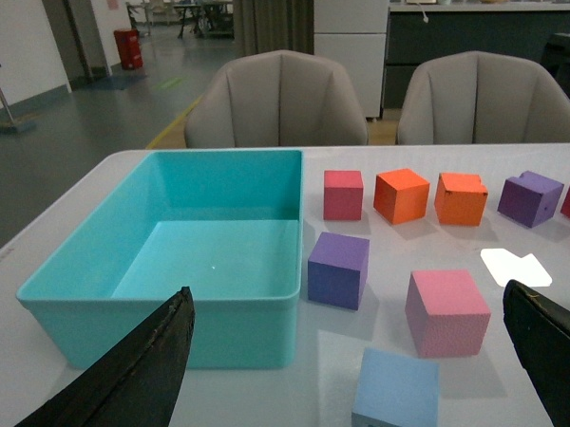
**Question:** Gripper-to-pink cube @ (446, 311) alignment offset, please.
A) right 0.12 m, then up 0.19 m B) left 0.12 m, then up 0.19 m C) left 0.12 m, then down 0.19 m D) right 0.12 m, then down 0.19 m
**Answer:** D

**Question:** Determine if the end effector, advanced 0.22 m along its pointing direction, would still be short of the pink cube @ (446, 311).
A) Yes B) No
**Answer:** B

